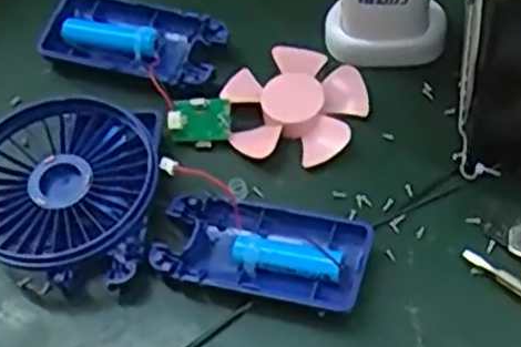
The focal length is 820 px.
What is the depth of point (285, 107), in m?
0.408
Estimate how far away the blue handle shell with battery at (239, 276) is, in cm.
36.9
